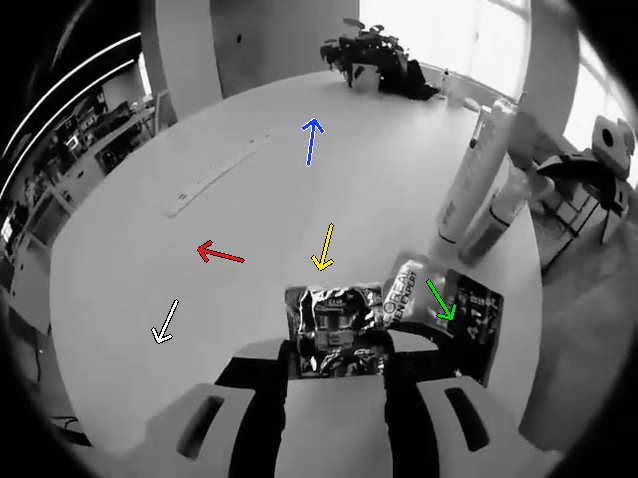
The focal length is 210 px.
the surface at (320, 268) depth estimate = 22.4 cm
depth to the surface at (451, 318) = 17.8 cm
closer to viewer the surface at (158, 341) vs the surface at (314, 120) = the surface at (158, 341)
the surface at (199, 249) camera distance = 24.0 cm
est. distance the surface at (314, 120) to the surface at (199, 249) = 41.9 cm
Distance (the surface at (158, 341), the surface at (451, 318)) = 32.0 cm
